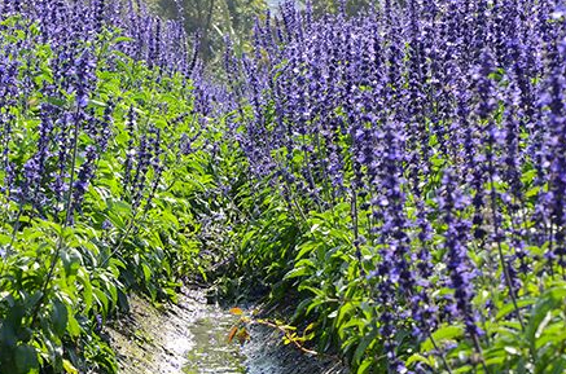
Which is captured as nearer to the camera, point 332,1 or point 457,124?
point 457,124

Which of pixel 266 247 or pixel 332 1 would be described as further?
pixel 332 1

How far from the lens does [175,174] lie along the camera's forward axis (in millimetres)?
13343

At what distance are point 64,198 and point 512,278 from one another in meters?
4.33

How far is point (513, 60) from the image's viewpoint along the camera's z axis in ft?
24.7

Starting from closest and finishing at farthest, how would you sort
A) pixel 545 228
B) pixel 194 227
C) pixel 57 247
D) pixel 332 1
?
1. pixel 545 228
2. pixel 57 247
3. pixel 194 227
4. pixel 332 1

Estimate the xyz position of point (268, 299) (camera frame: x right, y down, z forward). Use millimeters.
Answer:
(-159, 1260, 12085)

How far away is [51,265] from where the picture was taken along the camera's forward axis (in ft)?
22.4

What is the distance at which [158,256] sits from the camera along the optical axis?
1126 cm

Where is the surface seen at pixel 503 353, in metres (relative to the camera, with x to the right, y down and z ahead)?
(0.92, 0.70, 4.51)

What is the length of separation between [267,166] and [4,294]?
6218 mm

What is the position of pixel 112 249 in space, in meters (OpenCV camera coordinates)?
(-1.54, 0.56, 9.75)

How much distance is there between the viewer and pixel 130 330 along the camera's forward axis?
1029 centimetres

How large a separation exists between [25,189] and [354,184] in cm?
222

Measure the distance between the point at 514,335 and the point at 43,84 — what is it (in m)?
7.29

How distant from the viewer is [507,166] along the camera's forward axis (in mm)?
5371

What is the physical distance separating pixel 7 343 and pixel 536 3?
6.79 meters

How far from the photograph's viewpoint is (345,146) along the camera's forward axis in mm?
11044

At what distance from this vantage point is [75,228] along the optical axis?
7184 millimetres

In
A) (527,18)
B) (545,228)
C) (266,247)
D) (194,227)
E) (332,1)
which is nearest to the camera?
(545,228)

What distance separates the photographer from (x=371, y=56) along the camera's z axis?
980 centimetres

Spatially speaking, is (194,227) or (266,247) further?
(194,227)

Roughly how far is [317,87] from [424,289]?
577 cm
